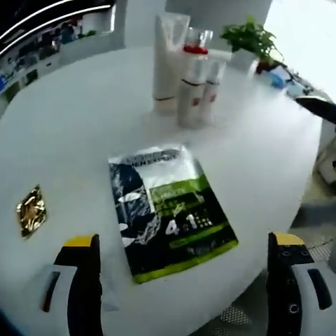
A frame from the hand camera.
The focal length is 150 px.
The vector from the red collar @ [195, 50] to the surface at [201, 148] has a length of 167 millimeters.
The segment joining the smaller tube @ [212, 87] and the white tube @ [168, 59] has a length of 82 millimeters.
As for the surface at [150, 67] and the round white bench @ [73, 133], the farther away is the surface at [150, 67].
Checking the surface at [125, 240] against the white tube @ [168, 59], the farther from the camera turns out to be the white tube @ [168, 59].
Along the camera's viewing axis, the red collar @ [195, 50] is 183 millimeters out.
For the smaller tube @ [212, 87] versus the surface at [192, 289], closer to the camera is the surface at [192, 289].
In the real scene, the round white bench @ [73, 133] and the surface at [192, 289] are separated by 291 millimeters, point to point.
